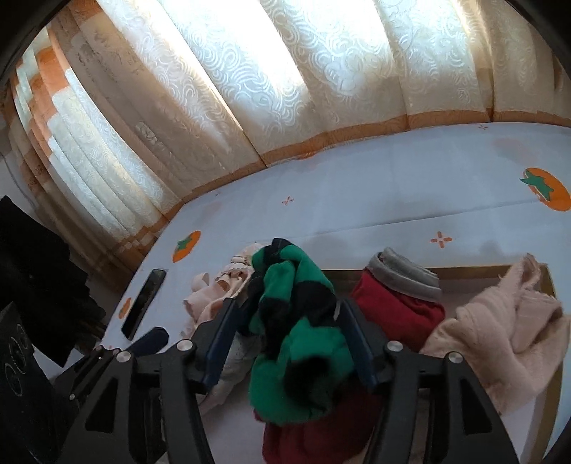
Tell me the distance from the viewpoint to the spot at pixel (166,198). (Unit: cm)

58.9 cm.

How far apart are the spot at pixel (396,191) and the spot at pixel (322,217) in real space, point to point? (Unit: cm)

9.8 cm.

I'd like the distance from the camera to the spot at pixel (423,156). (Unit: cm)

25.4 cm.

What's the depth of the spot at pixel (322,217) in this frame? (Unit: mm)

264 mm.

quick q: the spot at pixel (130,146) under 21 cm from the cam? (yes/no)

No.

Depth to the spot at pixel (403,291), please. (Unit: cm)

11.5 cm.

